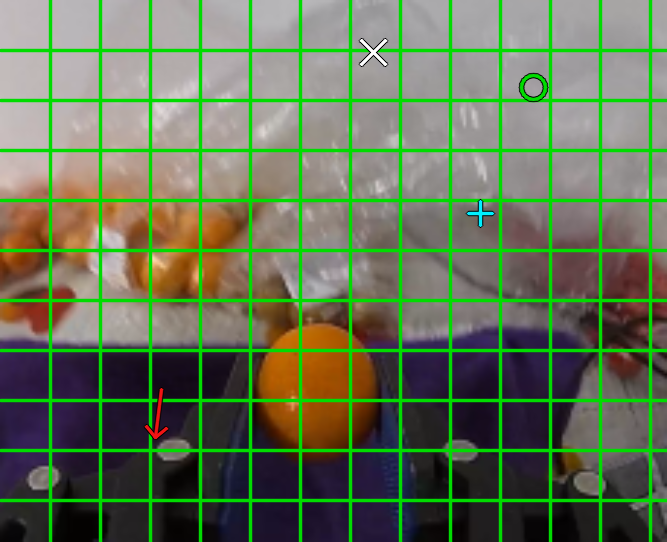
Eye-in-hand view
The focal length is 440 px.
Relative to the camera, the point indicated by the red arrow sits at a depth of 8.4 inches.
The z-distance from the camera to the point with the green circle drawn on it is 11.0 inches.
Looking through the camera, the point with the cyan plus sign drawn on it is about 8.0 inches away.
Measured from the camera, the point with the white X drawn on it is 9.4 inches away.
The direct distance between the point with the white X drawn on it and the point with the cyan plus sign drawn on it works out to 4.7 inches.
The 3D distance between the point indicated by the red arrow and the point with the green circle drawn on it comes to 13.4 inches.
